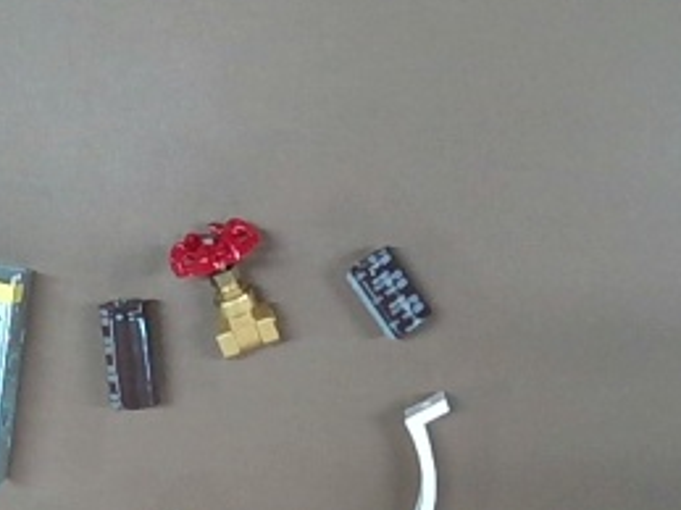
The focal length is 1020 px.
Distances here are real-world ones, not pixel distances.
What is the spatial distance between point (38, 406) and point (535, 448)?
11.78 inches

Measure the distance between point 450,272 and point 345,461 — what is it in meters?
0.128

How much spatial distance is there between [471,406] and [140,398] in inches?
7.67

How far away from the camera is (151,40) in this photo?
590 millimetres

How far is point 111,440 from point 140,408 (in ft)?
0.130

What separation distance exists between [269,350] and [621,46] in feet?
0.857

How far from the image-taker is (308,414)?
1.978 feet

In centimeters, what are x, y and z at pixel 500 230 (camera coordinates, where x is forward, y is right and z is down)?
(59.9, 9.1, -1.3)

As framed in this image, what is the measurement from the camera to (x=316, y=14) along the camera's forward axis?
0.591m

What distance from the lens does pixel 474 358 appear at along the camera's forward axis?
0.603m

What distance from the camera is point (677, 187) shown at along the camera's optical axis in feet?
1.967

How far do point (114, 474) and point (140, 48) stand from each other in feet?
0.820

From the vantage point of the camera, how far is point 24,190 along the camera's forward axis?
23.34 inches

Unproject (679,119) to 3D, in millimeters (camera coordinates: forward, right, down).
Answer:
(598, 189, -74)

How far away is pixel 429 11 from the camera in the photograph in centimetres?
59.2

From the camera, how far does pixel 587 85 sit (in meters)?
0.596

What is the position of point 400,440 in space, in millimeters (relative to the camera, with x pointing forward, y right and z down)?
(605, 36, 111)

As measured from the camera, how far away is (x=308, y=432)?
0.603 m
